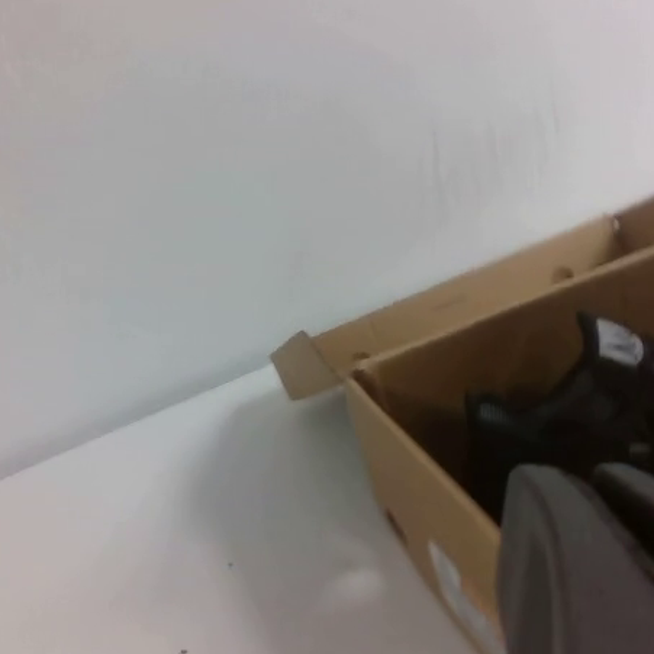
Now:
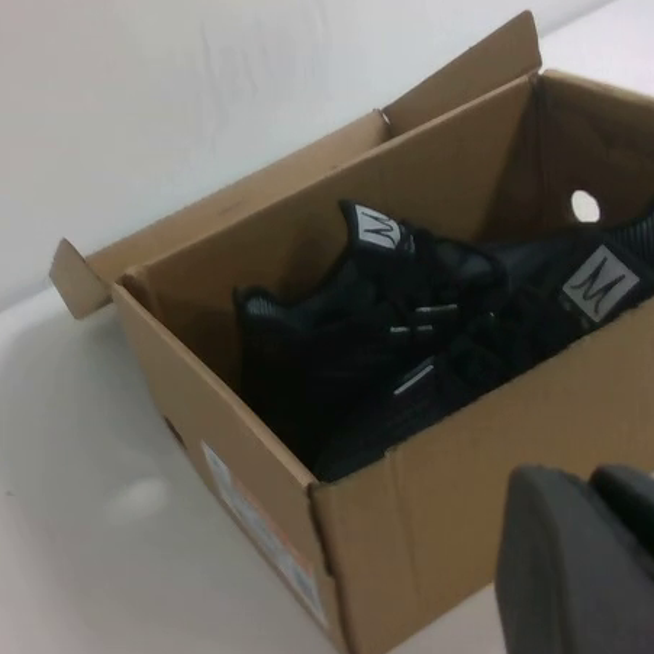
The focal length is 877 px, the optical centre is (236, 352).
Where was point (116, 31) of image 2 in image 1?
[354, 135]
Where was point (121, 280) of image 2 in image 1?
[353, 374]
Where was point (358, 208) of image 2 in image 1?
[600, 322]
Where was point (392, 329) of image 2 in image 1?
[631, 447]
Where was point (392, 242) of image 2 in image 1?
[634, 359]
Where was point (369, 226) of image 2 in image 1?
[610, 342]
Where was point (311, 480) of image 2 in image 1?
hidden
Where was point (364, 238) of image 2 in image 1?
[605, 354]
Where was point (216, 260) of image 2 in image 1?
[447, 361]
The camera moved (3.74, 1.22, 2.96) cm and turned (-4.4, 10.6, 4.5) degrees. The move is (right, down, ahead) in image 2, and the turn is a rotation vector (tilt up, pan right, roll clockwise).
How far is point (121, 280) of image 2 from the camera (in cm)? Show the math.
In image 1: (353, 374)
Lens distortion: small
With the camera's turn undone = (353, 374) rotated by (4.4, -10.6, -4.5) degrees = (189, 304)
Disparity in x = 189 - 121 = 68 px
Pixels from centre = 189 - 236 = -47 px
Depth = (focal length * move right - pixels from centre * move ahead) / disparity = (877 * 3.74 - (-47) * 2.96) / 68 = (3279.98 - (-139.12)) / 68 = 3419.1 / 68 = 50.3 cm
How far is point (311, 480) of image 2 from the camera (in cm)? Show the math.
In image 1: hidden, so can't triangulate
Depth: about 33.5 cm
